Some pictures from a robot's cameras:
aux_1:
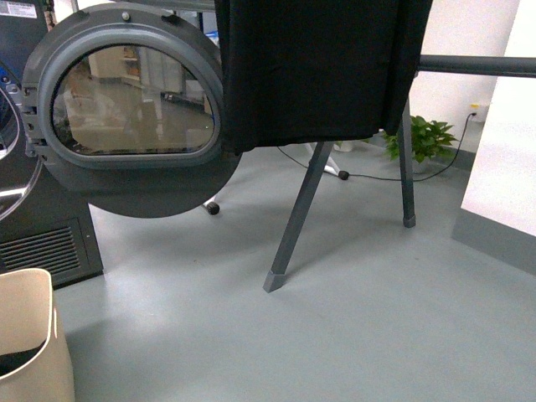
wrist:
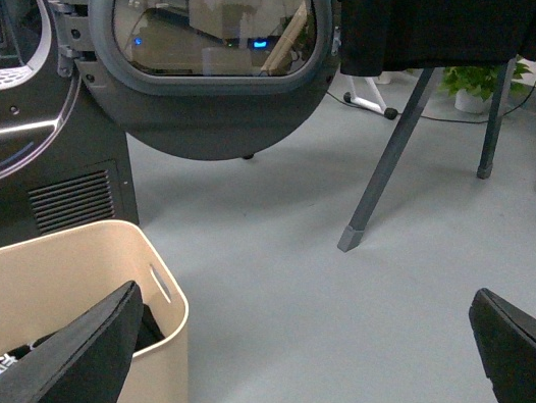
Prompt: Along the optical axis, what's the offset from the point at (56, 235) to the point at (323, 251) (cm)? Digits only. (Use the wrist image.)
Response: 46.3

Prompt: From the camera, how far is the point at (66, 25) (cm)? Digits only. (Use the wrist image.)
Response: 67.3

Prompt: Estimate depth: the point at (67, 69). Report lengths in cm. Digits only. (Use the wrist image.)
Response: 73.1

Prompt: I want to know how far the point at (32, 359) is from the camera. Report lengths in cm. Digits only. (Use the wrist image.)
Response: 6.8

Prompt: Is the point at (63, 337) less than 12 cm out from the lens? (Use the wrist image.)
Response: Yep.

